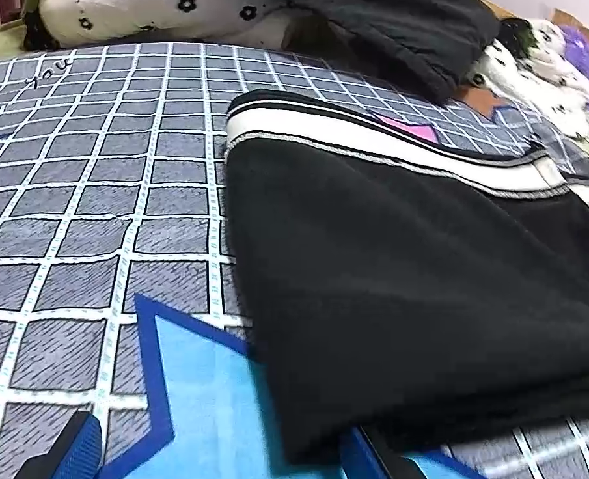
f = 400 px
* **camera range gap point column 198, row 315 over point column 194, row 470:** 5.4 cm
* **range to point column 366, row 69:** 56.4 cm
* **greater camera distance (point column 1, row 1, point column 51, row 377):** point column 1, row 1
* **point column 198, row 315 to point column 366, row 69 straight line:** 52.0 cm
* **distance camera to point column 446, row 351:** 12.7 cm
